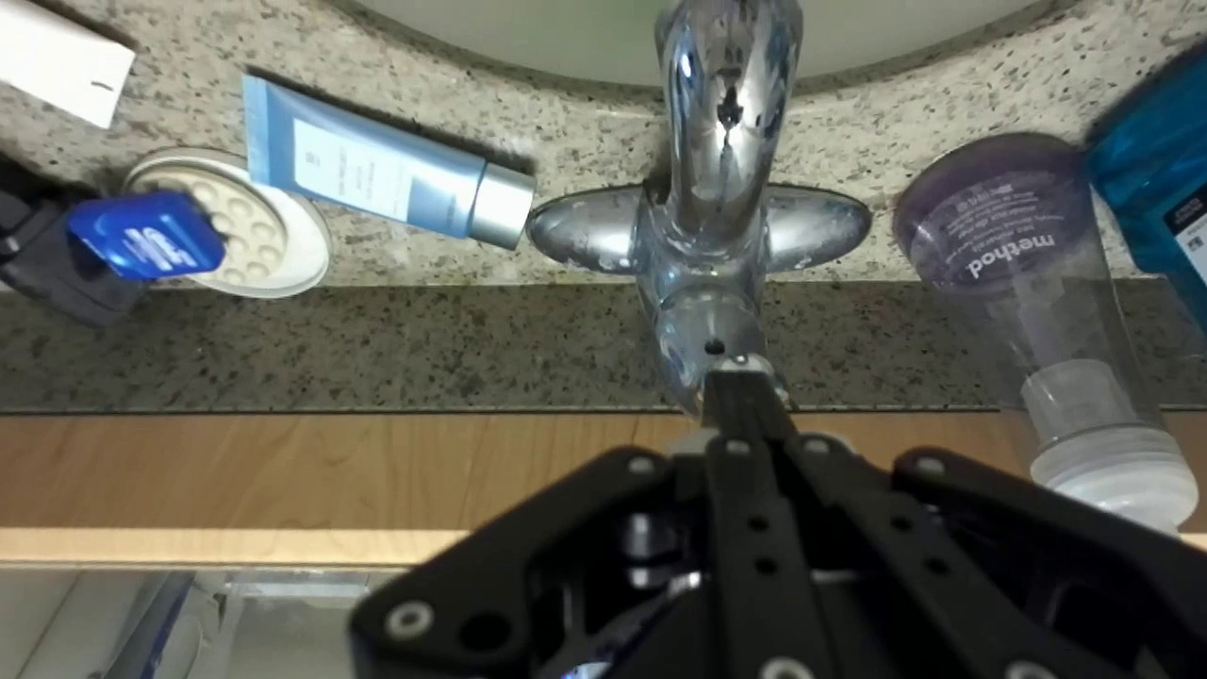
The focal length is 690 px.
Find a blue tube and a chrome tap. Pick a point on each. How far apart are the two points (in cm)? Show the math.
Blue tube: pixel (367, 164), depth ≈ 28.4 cm
Chrome tap: pixel (712, 223), depth ≈ 23.2 cm
Gap across the image ≈ 13.8 cm
Depth gap = 28.4 - 23.2 = 5.2 cm
Total distance = √(gap across the image² + depth gap²) = √(13.8² + 5.2²) = 14.7 cm
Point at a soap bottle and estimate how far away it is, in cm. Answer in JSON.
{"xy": [1022, 274], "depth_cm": 26.2}
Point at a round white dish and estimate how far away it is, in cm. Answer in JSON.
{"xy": [311, 251], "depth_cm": 34.1}
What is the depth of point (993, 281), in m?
0.27
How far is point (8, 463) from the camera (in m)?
0.31
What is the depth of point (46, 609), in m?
1.69
